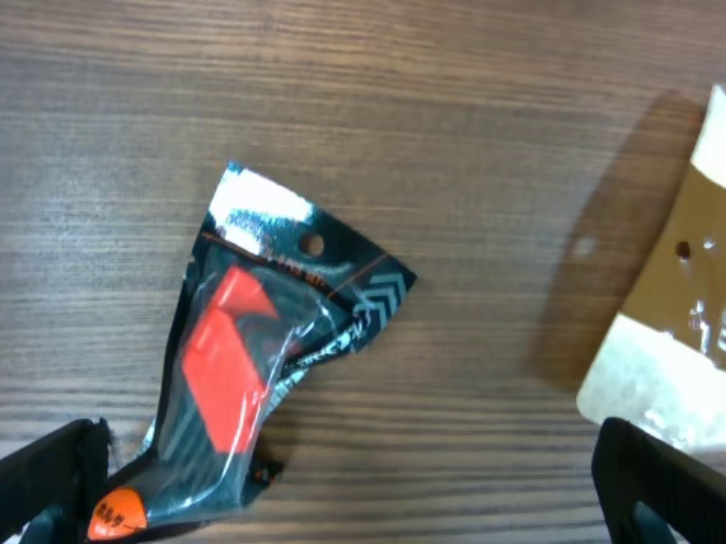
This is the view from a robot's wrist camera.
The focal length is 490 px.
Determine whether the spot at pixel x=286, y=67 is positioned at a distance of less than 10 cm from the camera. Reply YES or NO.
NO
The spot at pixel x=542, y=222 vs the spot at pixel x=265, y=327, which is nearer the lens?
spot at pixel x=265, y=327
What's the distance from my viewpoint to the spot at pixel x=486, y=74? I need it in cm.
20.7
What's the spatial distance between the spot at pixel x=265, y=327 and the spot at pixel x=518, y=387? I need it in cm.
11.4
